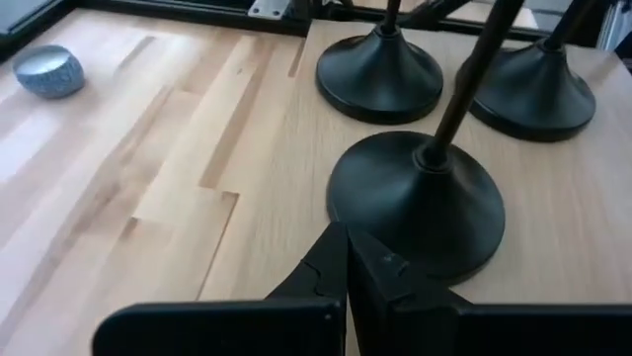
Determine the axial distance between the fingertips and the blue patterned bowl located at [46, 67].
0.275 metres
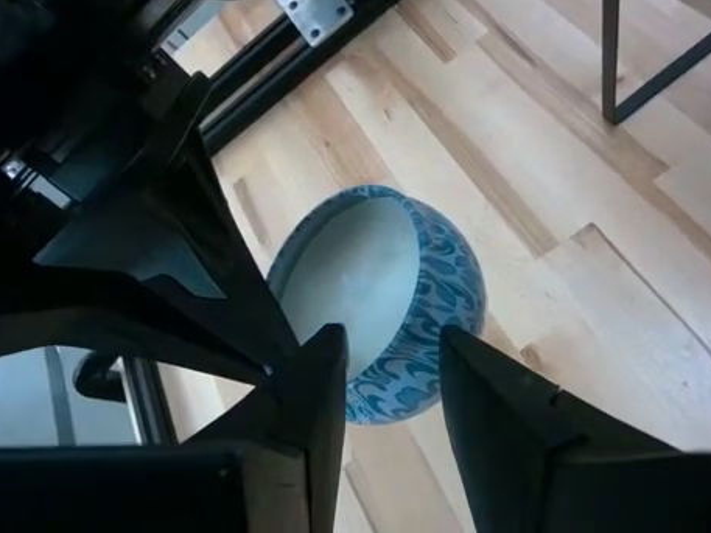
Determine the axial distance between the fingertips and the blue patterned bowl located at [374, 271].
0.026 metres
